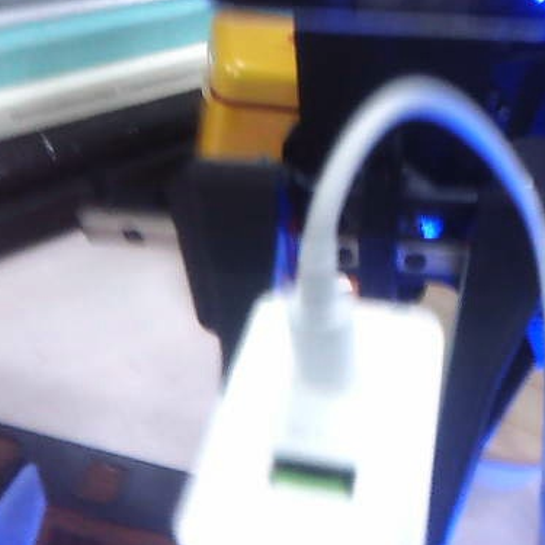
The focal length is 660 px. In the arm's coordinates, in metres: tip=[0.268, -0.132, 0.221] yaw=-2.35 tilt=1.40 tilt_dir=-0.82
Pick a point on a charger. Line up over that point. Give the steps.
Charger: pixel (324, 438)
Spot straight below the gripper: (286, 469)
Offset right in the picture ≈ 0.005 m
Offset up in the picture ≈ 0.002 m
Picture right, in the arm's axes = (cos(yaw), sin(yaw)) = (cos(-2.35), sin(-2.35)) = (-0.703, -0.711)
Picture up, in the arm's axes = (-sin(yaw), cos(yaw)) = (0.711, -0.703)
Move = offset right * picture right + offset up * picture up = 0.005 * (-0.703, -0.711) + 0.002 * (0.711, -0.703) = (-0.002, -0.005) m
New position = tip + move = (0.268, -0.132) + (-0.002, -0.005) = (0.266, -0.137) m
Length of the move = sqrt((-0.002)^2 + (-0.005)^2) = 0.005 m
Lined up before moving (within 0.02 m)? 0.005 < 0.02, so yes
